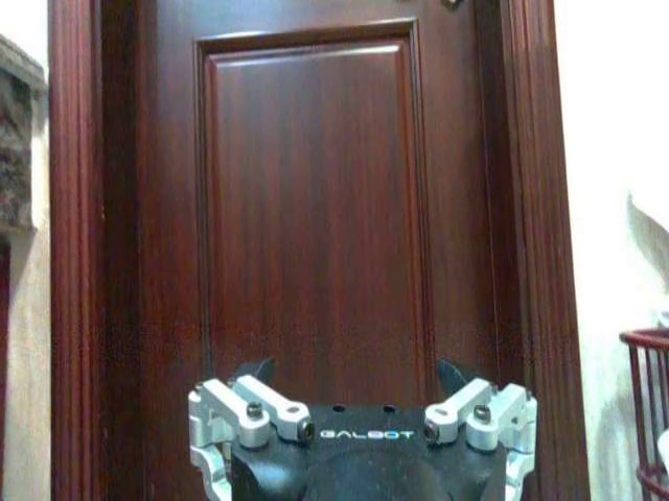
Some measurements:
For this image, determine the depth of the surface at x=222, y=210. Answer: 0.66m.
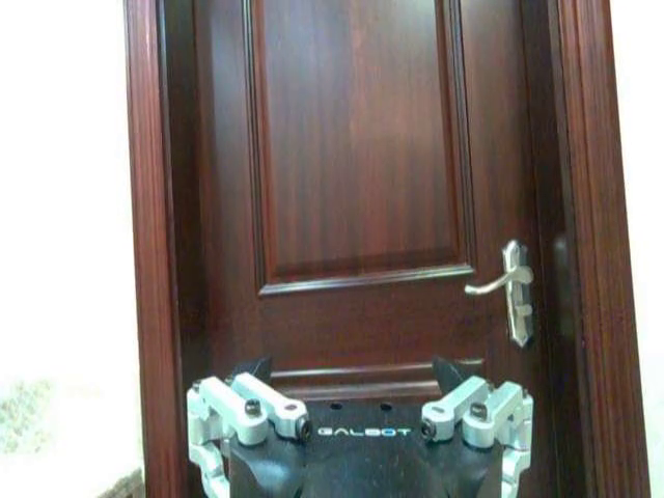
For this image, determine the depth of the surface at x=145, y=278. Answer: 0.63m.
